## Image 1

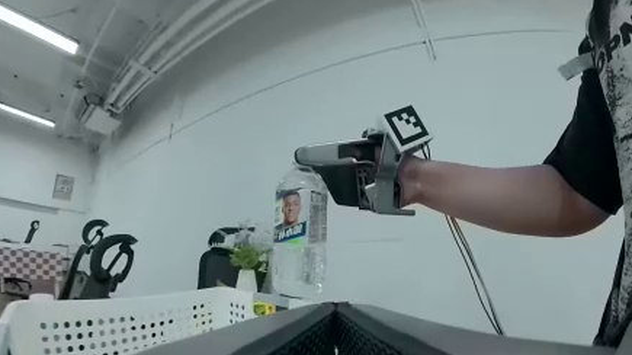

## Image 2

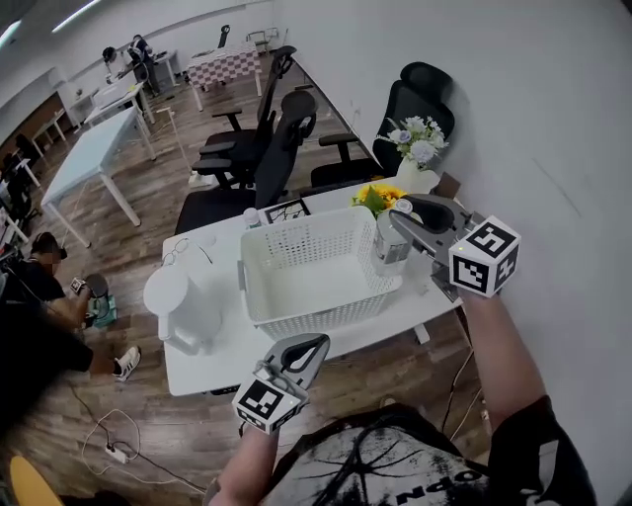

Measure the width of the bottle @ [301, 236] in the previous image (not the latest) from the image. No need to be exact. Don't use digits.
seven centimetres
